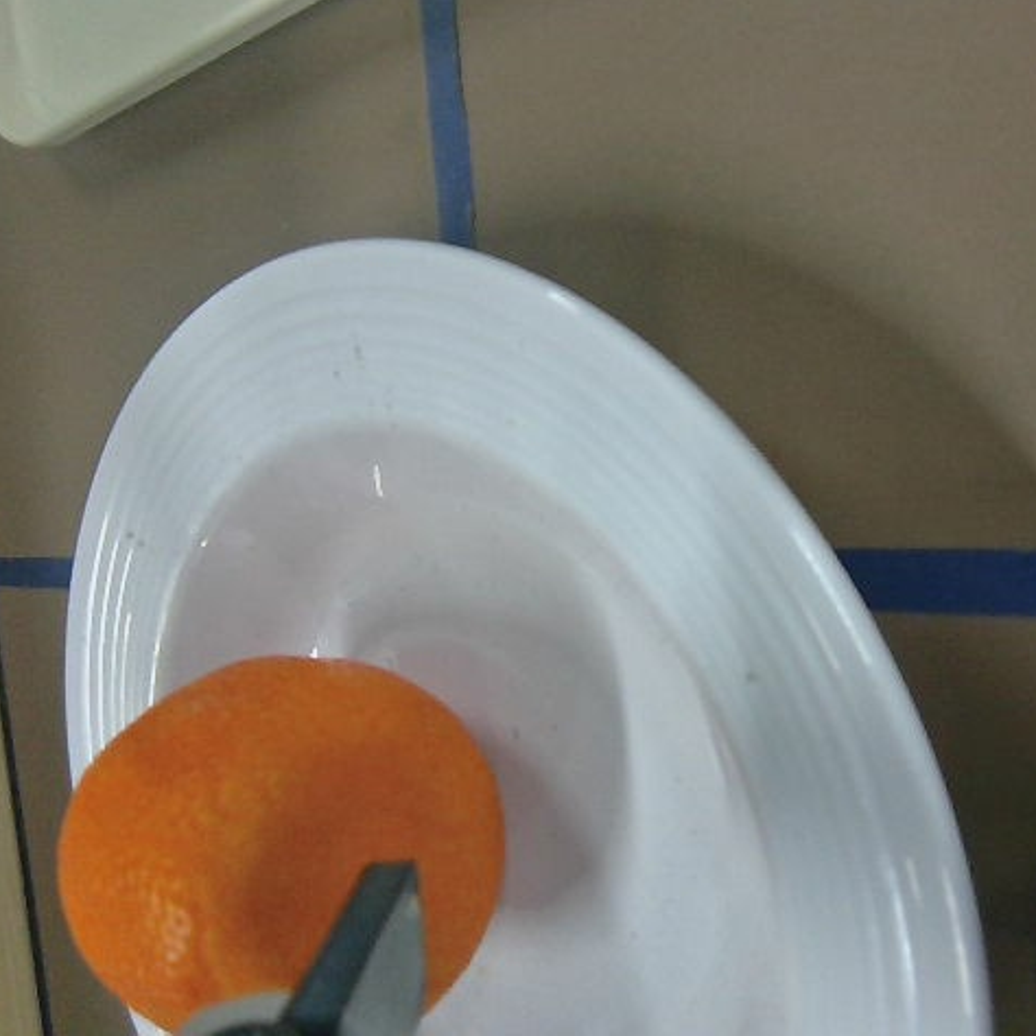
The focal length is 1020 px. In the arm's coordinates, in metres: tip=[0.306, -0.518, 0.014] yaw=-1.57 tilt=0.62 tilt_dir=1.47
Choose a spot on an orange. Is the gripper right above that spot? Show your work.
Orange: at (224, 827)
Going straight down, the gripper lands at: (732, 872)
Offset right in the image ≈ -0.064 m
Offset up in the image ≈ 0.010 m
Image right, in the arm's axes = (cos(yaw), sin(yaw)) = (cos(-1.57), sin(-1.57)) = (0.001, -1.000)
Image up, in the arm's axes = (-sin(yaw), cos(yaw)) = (1.000, 0.001)
Move = offset right × image right + offset up × image up = -0.064 × (0.001, -1.000) + 0.010 × (1.000, 0.001) = (0.010, 0.064) m
Goal = tip + move = (0.306, -0.518) + (0.010, 0.064) = (0.316, -0.454) m
Length of the move = √(0.010² + 0.064²) = 0.065 m
Lined up (within 0.02 m)? 0.065 ≥ 0.02, so no
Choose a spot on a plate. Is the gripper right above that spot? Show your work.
Plate: at (398, 457)
Going straight down, the gripper lands at: (732, 872)
Offset right in the image ≈ -0.061 m
Offset up in the image ≈ 0.067 m
Image right, in the arm's axes = (cos(yaw), sin(yaw)) = (cos(-1.57), sin(-1.57)) = (0.001, -1.000)
Image up, in the arm's axes = (-sin(yaw), cos(yaw)) = (1.000, 0.001)
Move = offset right × image right + offset up × image up = -0.061 × (0.001, -1.000) + 0.067 × (1.000, 0.001) = (0.067, 0.061) m
Goal = tip + move = (0.306, -0.518) + (0.067, 0.061) = (0.373, -0.457) m
Length of the move = √(0.067² + 0.061²) = 0.091 m
Lined up (within 0.02 m)? 0.091 ≥ 0.02, so no
